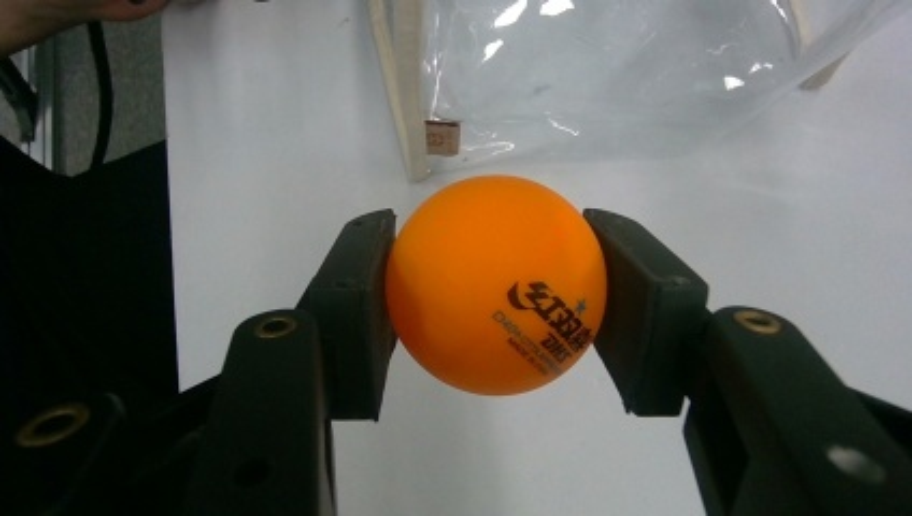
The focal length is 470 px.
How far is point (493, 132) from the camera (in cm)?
28.6
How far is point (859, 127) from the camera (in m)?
0.26
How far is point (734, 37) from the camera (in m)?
0.28
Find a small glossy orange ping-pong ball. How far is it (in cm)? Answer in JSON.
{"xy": [497, 278], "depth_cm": 8.3}
